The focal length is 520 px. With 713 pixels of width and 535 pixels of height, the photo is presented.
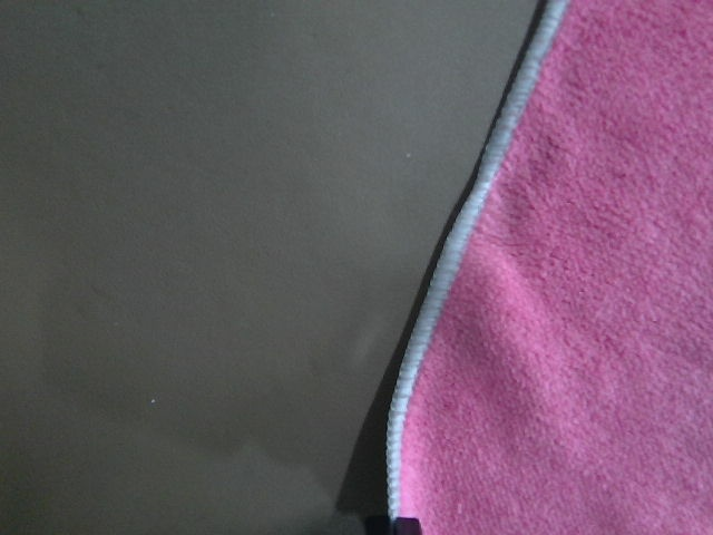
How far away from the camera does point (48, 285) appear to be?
0.518 feet

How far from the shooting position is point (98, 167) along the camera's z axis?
6.11 inches

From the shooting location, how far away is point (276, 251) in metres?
0.161

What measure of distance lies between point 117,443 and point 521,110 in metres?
0.164

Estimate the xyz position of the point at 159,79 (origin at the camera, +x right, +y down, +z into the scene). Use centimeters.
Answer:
(-5.9, -5.7, 15.4)

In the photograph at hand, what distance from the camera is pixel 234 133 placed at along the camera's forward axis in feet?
0.515

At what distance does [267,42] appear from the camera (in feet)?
0.508

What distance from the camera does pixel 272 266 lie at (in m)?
0.162

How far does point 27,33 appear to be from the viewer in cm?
15.0

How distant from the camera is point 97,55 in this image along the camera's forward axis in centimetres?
15.2

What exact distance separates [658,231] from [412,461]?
0.355 feet

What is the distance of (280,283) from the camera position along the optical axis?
0.162 m

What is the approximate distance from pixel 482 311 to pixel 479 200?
35 mm

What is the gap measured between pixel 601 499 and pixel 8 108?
0.224 meters

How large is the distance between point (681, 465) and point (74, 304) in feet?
0.671

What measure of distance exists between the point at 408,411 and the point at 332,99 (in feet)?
0.330

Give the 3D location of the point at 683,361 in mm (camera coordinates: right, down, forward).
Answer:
(108, 30, 170)

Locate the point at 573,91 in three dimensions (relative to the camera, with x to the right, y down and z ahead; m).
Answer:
(0.067, -0.055, 0.160)
